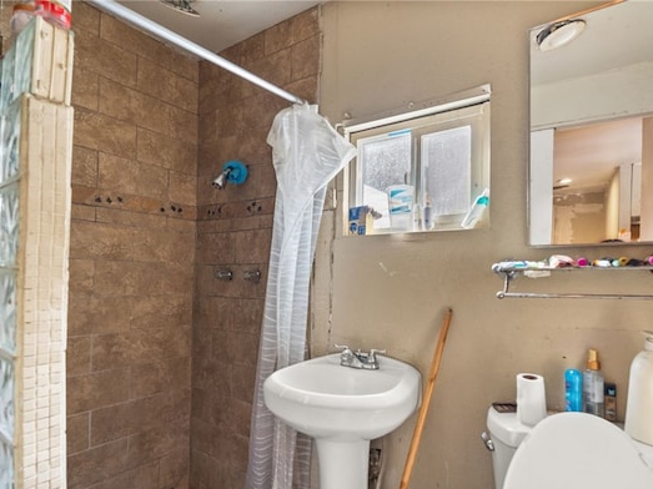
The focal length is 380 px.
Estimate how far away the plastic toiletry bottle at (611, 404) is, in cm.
113.6
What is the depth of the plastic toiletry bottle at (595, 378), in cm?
114.5
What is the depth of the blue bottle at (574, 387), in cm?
116.2
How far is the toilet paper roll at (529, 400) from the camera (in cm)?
114.0
